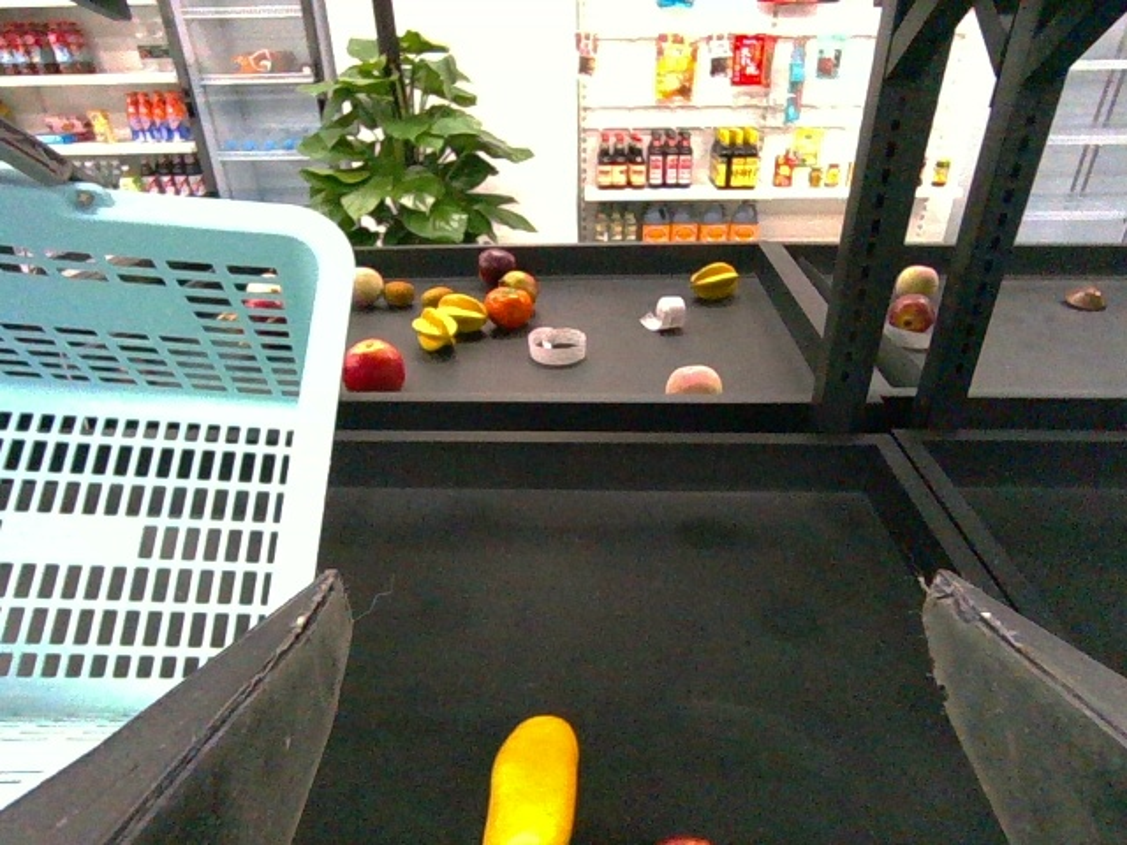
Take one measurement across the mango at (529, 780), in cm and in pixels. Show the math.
True size ≈ 6.3 cm
Endpoints: (491, 777), (578, 784)
Size in the image = √((578 - 491)² + (784 - 777)²) = 87 px
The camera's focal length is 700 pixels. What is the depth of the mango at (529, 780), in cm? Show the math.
Distance = focal length × true size / size in the image = 700 × 6.3 / 87 = 50.7 cm
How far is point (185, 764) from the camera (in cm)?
6.5
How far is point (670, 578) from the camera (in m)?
0.717
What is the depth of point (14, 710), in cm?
41.3
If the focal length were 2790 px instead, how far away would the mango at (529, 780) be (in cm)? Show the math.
Distance = focal length × true size / size in the image = 2790 × 6.3 / 87 = 202.0 cm
